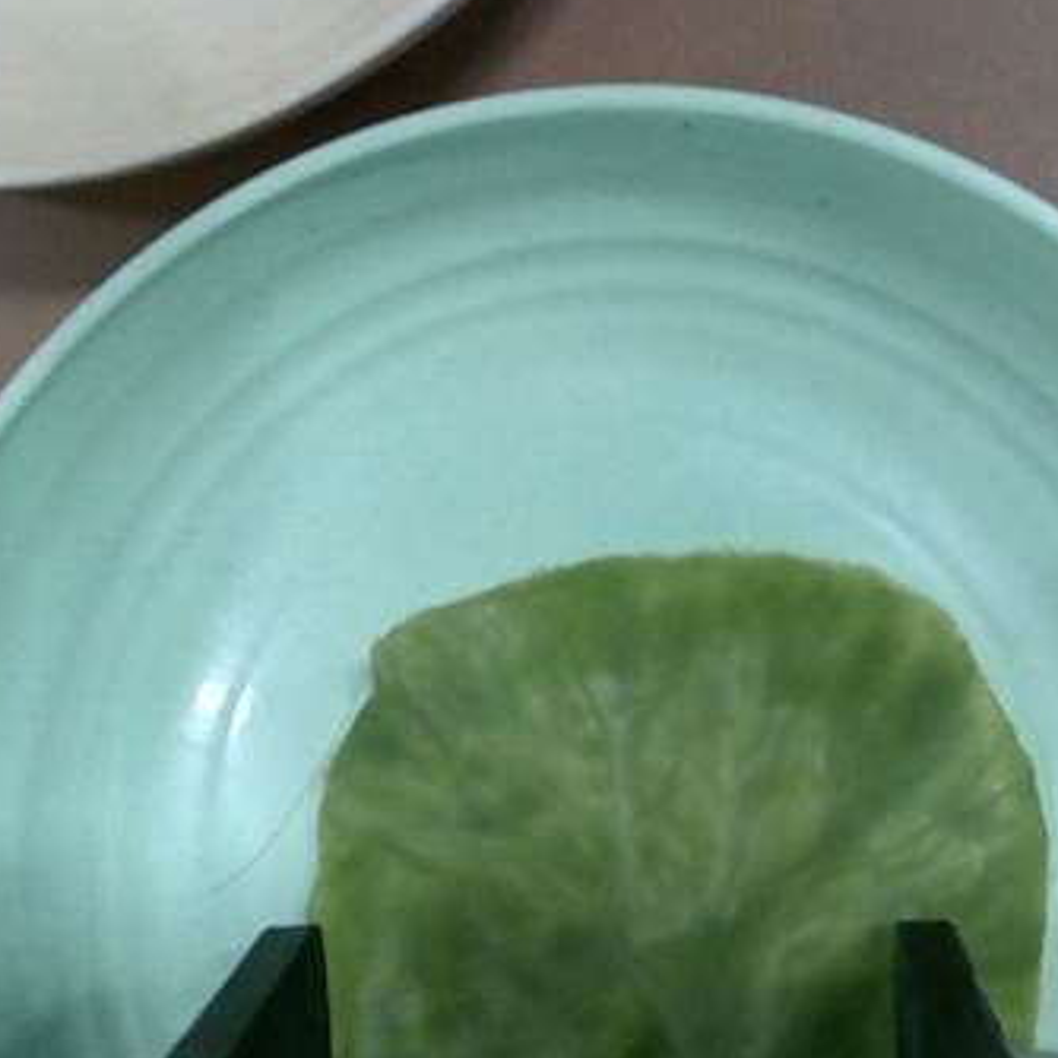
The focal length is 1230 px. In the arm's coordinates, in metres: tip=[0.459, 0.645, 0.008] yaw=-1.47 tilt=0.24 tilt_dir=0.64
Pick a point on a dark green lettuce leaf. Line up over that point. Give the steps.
Dark green lettuce leaf: at (669, 825)
Where the gripper would land: (611, 957)
Offset right in the image: about 0.010 m
Offset up in the image: about 0.019 m
Image right, in the arm's axes = (cos(yaw), sin(yaw)) = (cos(-1.47), sin(-1.47)) = (0.101, -0.995)
Image up, in the arm's axes = (-sin(yaw), cos(yaw)) = (0.995, 0.101)
Move = offset right * image right + offset up * image up = 0.010 * (0.101, -0.995) + 0.019 * (0.995, 0.101) = (0.020, -0.008) m
Goal = tip + move = (0.459, 0.645) + (0.020, -0.008) = (0.479, 0.637) m
Length of the move = sqrt(0.020^2 + (-0.008)^2) = 0.022 m
Lined up before moving (within 0.02 m)? 0.022 >= 0.02, so no
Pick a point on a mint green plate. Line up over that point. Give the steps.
Mint green plate: at (622, 318)
Where the gripper would land: (611, 957)
Offset right in the image: about 0.003 m
Offset up in the image: about 0.086 m
Image right, in the arm's axes = (cos(yaw), sin(yaw)) = (cos(-1.47), sin(-1.47)) = (0.101, -0.995)
Image up, in the arm's axes = (-sin(yaw), cos(yaw)) = (0.995, 0.101)
Move = offset right * image right + offset up * image up = 0.003 * (0.101, -0.995) + 0.086 * (0.995, 0.101) = (0.086, 0.006) m
Goal = tip + move = (0.459, 0.645) + (0.086, 0.006) = (0.545, 0.651) m
Length of the move = sqrt(0.086^2 + 0.006^2) = 0.086 m
Lined up before moving (within 0.02 m)? 0.086 >= 0.02, so no
